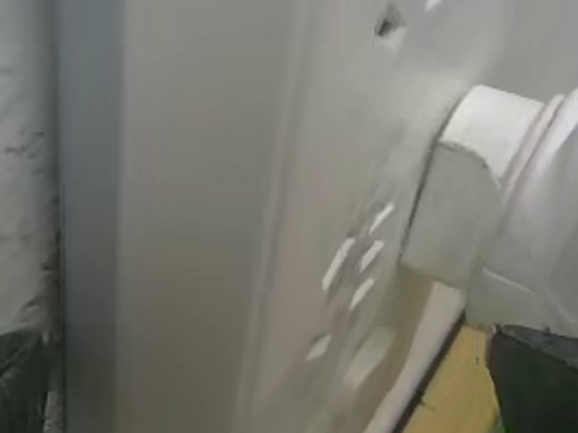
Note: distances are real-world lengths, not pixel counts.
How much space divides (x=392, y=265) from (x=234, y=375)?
0.048 metres

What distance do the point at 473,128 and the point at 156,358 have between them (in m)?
0.061

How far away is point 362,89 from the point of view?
89 millimetres

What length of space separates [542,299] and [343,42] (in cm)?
5.8

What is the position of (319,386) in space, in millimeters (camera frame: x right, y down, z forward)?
(4, 25, 125)

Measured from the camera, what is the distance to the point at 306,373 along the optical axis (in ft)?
0.379

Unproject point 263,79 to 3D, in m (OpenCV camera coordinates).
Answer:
(-0.003, -0.012, 0.076)

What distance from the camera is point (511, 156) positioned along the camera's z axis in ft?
0.411

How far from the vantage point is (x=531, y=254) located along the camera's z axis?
121mm

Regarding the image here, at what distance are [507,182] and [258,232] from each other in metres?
0.053

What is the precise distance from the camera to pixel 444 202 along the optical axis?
0.435 ft

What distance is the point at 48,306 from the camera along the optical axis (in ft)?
0.326

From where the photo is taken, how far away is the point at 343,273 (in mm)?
111

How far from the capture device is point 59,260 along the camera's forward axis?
0.097 meters

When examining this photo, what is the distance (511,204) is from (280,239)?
50 millimetres

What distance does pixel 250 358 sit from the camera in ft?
0.303

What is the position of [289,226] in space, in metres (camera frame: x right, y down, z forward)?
(0.000, 0.001, 0.085)

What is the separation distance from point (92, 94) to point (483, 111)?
0.069 metres
